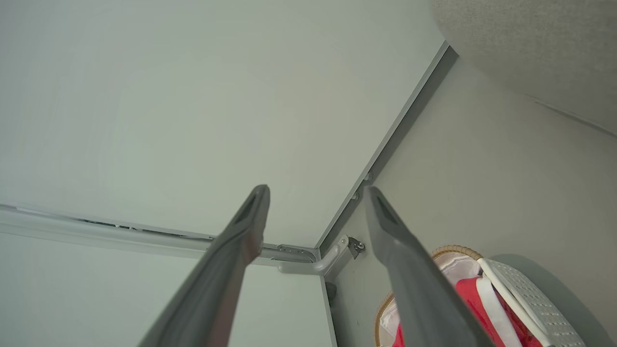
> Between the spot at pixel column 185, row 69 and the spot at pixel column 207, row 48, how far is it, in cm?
Best guess: 7.0 centimetres.
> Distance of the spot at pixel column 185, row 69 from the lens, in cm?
54.1 centimetres, roughly.
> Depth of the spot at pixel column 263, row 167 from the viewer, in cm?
The camera is 73.3 centimetres from the spot at pixel column 263, row 167.
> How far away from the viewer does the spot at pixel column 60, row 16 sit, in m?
0.436 metres from the camera.
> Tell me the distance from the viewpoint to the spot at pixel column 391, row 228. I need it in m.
Depth: 0.083 metres.
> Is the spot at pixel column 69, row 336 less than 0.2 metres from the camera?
No
